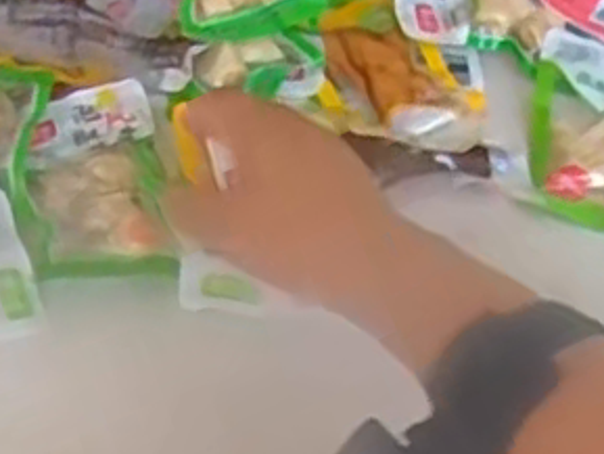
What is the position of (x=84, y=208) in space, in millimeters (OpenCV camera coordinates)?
(-101, -9, 549)

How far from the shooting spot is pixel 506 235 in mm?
584

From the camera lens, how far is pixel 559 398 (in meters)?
0.360

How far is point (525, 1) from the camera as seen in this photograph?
0.683m

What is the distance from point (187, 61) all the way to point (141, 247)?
11.5 cm

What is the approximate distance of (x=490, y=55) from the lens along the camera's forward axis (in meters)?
0.678

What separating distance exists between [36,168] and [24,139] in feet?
0.055

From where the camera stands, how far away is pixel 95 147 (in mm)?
585

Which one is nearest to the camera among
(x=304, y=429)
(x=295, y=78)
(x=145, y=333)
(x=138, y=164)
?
(x=304, y=429)

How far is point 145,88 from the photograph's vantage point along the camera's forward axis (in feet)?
1.978

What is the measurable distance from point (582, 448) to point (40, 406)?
234 millimetres

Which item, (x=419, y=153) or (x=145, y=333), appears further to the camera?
(x=419, y=153)

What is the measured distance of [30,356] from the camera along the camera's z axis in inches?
19.82

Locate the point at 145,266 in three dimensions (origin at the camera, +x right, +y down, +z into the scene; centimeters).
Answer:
(-7.1, 1.8, 53.3)

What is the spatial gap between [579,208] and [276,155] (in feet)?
0.691

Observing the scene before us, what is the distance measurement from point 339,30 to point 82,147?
167 millimetres

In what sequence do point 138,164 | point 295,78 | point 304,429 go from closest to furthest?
point 304,429 < point 138,164 < point 295,78

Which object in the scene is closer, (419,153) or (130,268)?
(130,268)

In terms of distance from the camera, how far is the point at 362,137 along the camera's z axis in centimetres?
59.4

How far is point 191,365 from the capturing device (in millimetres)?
492

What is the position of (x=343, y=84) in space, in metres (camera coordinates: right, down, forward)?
(0.023, -0.077, 0.642)

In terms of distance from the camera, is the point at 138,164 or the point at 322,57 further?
the point at 322,57

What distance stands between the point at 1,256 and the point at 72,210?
40mm
